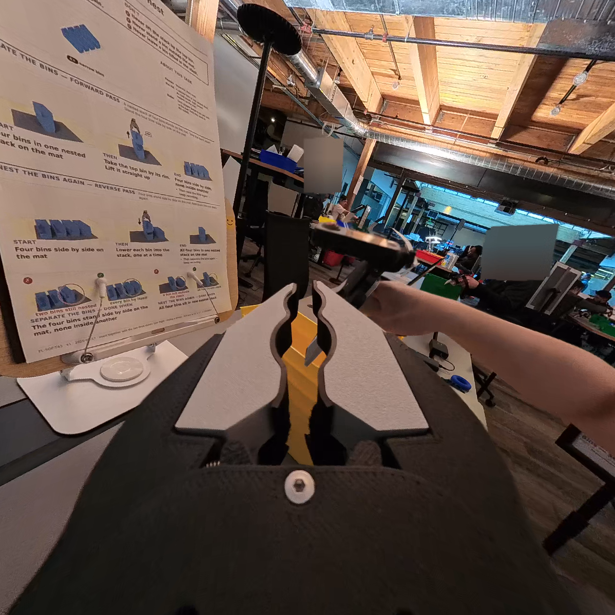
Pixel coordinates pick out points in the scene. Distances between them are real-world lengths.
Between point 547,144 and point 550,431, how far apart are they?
17.303 ft

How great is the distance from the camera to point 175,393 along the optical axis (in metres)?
0.073

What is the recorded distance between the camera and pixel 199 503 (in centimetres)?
4.8

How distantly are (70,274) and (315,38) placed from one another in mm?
5641

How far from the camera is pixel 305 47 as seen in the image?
4.235 m

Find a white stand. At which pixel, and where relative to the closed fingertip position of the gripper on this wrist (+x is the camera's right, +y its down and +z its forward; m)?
(70,398), offset (-0.352, 0.151, 0.231)

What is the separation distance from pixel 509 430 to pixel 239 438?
8.788 ft

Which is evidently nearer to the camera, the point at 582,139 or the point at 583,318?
the point at 583,318

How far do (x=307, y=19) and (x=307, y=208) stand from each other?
2350 mm

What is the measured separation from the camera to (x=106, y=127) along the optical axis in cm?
29.8

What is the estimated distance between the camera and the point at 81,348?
29.6 centimetres

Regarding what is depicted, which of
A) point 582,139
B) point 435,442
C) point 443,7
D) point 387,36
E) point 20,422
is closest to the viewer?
point 435,442

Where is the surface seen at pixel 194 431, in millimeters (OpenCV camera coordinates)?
(-28, 31, 64)

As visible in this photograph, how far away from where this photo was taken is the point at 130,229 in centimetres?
33.3

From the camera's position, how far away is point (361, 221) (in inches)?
190.85

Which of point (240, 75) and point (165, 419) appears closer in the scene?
point (165, 419)

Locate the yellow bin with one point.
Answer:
[301, 336]

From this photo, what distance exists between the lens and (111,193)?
309 millimetres

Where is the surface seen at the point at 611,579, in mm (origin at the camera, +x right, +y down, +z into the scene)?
(1411, 1264, 1197)
